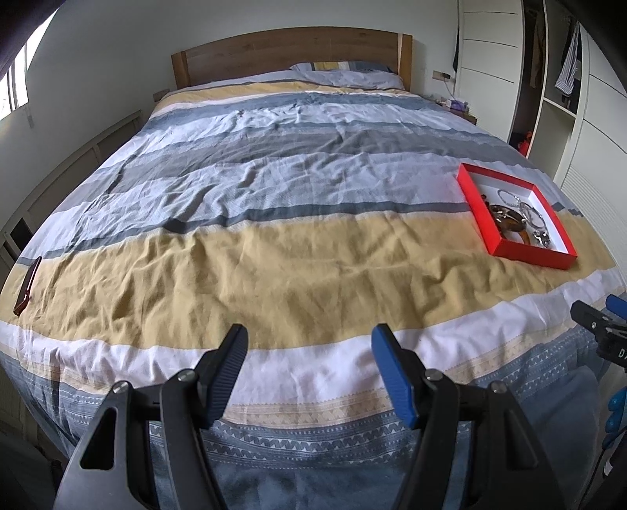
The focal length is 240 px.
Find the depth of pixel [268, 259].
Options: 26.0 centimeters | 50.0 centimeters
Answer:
26.0 centimeters
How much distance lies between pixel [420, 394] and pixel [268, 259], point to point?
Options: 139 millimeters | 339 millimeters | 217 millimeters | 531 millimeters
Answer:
217 millimeters
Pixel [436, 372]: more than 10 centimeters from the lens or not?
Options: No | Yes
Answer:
No
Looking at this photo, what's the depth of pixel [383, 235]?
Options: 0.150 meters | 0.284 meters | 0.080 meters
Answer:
0.284 meters
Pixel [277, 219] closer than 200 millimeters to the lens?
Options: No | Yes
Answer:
No
